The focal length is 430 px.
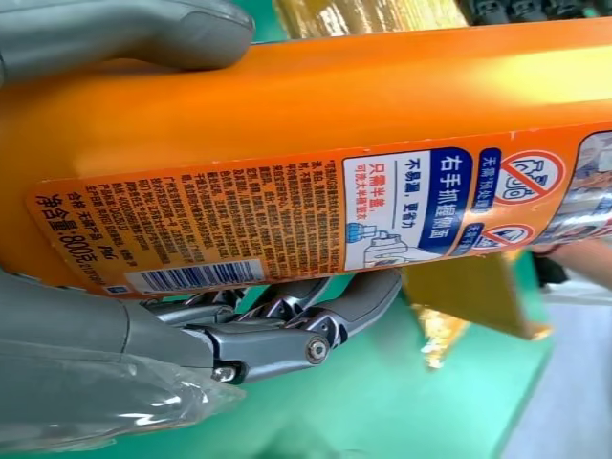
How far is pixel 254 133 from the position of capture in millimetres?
91

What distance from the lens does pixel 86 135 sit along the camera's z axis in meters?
0.09

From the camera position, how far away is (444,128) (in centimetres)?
9.6

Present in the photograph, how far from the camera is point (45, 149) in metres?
0.09

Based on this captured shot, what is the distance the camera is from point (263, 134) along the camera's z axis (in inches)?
3.59

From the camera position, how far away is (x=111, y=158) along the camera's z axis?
0.286ft

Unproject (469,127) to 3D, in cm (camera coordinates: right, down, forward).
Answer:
(3.6, -2.2, 9.6)

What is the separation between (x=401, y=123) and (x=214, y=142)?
0.04 meters

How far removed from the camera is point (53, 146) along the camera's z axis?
0.09 metres

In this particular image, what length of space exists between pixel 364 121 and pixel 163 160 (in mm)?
44

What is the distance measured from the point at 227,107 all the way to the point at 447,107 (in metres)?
0.05

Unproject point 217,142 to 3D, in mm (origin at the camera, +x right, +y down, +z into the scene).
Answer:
(-19, -19, 90)

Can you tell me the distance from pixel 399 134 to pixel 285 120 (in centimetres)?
2.5

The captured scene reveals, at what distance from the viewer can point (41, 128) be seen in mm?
86

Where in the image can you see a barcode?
(197,276)
